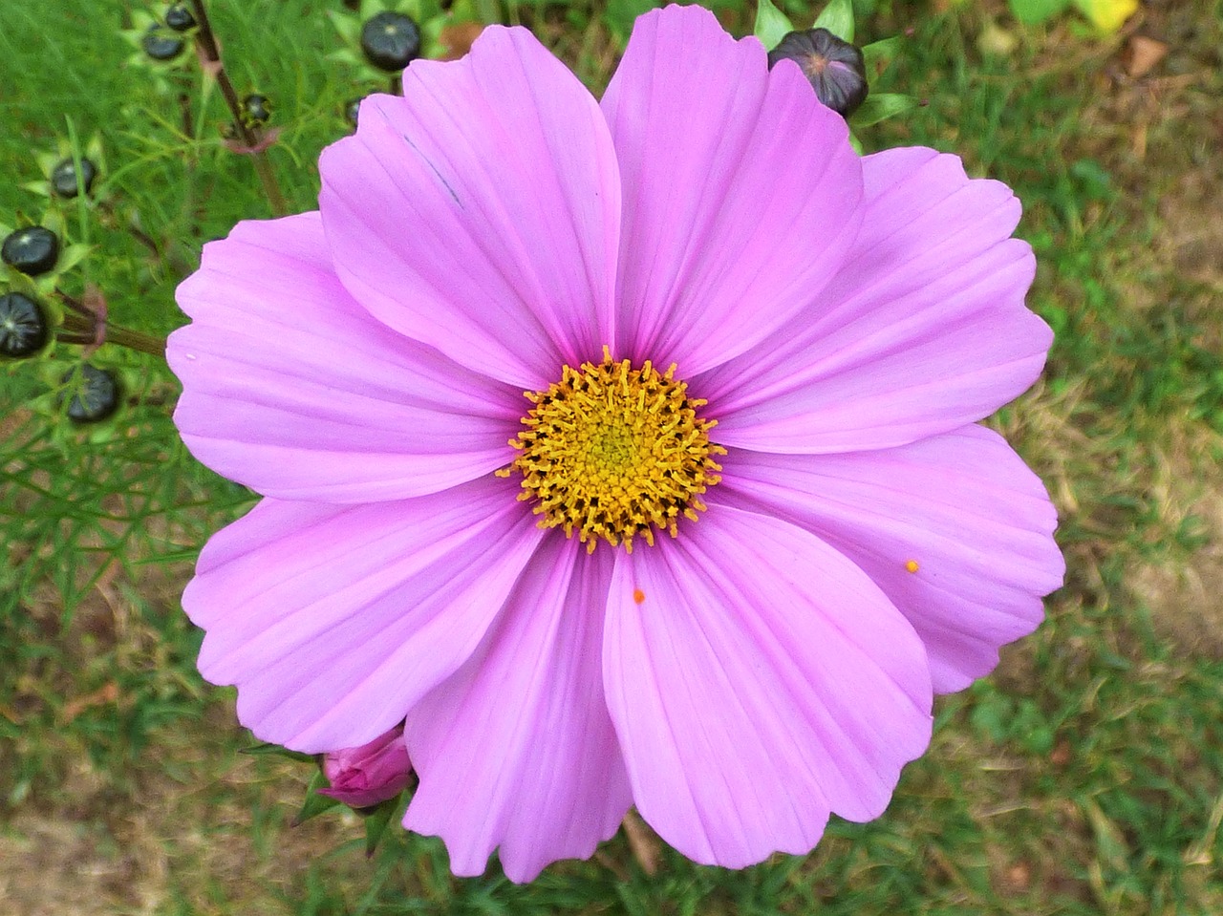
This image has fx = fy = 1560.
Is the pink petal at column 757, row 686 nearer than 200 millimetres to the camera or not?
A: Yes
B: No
A
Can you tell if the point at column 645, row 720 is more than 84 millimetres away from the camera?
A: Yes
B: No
A
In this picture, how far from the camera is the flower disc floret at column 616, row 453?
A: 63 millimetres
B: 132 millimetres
B
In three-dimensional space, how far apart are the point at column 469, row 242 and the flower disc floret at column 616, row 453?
22 millimetres.
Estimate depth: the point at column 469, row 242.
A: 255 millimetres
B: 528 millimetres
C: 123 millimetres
C
